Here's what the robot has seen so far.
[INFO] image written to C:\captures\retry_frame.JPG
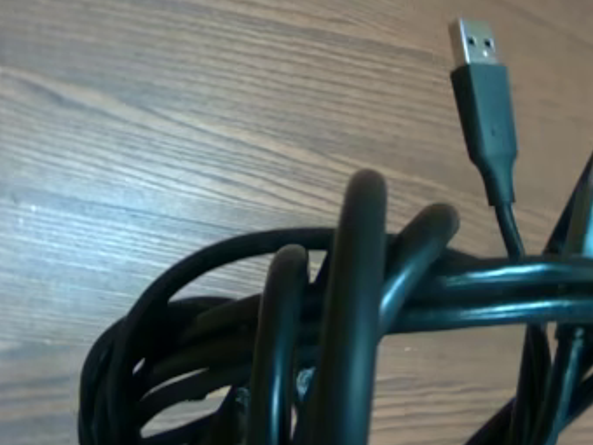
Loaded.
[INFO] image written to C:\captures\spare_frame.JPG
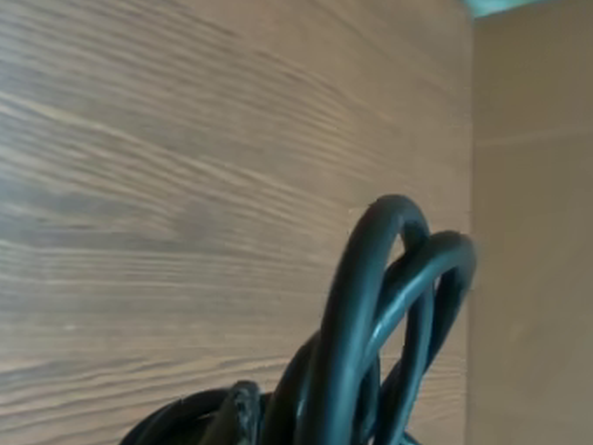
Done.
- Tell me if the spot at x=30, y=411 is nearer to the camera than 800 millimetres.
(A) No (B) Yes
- (B)
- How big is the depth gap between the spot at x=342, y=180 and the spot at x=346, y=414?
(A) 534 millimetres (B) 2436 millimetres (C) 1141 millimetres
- (A)
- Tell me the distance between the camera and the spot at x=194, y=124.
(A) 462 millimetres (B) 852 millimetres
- (A)
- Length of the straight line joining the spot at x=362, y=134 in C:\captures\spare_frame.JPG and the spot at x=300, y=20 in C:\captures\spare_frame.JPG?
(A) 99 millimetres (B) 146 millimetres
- (B)
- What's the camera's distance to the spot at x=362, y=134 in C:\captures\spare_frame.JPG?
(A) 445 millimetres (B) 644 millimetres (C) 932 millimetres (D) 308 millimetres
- (B)
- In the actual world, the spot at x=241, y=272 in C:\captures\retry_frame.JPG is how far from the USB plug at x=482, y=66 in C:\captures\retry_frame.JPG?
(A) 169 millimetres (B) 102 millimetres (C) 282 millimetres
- (C)
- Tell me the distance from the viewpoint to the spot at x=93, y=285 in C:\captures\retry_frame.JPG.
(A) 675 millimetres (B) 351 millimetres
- (B)
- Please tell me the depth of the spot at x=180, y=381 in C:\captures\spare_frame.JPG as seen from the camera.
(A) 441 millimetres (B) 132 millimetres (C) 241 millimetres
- (A)
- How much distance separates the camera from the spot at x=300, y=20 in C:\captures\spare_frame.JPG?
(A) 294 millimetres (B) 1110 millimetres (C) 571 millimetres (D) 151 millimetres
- (C)
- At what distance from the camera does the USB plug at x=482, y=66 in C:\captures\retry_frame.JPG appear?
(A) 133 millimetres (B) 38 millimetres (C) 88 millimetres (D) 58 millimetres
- (A)
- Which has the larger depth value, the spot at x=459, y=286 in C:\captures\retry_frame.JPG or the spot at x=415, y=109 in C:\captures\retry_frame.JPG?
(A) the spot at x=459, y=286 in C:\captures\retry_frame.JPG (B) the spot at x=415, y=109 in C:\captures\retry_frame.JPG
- (B)
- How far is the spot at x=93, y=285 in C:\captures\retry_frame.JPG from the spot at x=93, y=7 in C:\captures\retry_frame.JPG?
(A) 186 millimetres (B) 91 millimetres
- (A)
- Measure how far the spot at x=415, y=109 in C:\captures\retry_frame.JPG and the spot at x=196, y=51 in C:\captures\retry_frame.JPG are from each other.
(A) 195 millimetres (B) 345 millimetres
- (A)
